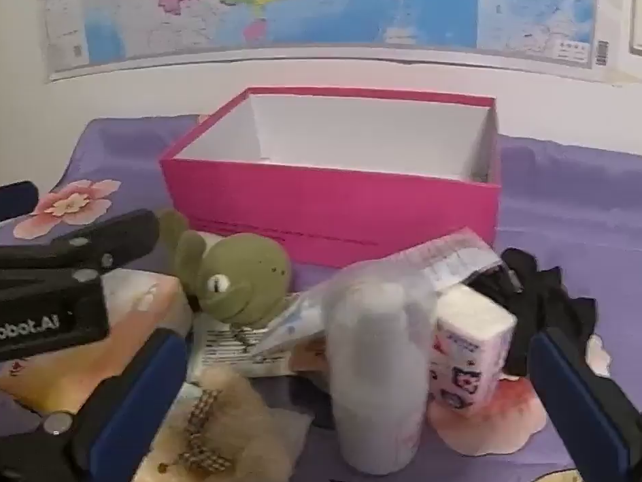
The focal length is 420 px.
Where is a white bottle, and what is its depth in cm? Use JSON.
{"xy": [377, 313], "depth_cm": 14.6}
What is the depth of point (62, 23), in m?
0.57
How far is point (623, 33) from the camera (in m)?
0.36
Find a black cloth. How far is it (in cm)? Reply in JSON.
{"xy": [532, 292], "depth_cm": 23.9}
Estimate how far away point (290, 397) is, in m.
0.24
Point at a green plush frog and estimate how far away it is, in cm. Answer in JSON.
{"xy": [237, 276], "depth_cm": 24.8}
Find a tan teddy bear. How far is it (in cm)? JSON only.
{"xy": [215, 445], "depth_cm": 15.9}
